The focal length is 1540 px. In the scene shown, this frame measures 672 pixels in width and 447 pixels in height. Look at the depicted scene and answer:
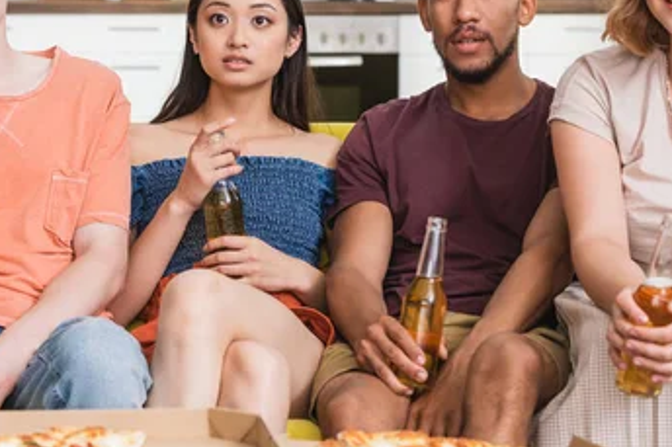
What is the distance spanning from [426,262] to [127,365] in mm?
456

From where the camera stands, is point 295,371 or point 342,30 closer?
point 295,371

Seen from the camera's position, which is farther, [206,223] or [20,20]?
[20,20]

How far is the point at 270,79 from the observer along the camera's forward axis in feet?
9.23

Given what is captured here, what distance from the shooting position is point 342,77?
17.9ft

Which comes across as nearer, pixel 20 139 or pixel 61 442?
pixel 61 442

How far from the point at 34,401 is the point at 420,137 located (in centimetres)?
84

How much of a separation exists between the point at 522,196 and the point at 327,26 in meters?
2.89

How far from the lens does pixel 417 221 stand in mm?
2597

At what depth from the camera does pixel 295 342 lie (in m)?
2.41

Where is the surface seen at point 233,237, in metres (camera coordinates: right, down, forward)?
(-0.17, 0.02, 2.53)

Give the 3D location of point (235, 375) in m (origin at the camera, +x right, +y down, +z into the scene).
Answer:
(-0.15, 0.22, 2.24)

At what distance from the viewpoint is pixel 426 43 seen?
5445 millimetres

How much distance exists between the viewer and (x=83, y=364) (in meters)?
2.14

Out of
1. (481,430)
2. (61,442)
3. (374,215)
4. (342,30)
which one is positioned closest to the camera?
(61,442)

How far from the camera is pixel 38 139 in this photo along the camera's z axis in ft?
8.07

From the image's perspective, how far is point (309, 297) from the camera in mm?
2582

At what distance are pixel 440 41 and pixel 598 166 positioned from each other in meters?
0.44

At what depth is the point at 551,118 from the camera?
8.02 feet

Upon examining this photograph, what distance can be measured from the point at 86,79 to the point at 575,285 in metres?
0.87

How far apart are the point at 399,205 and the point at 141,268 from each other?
0.45m

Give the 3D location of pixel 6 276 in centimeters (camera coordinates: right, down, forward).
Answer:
(-51, 8, 238)

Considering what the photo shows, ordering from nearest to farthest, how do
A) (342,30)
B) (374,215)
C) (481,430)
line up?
(481,430)
(374,215)
(342,30)
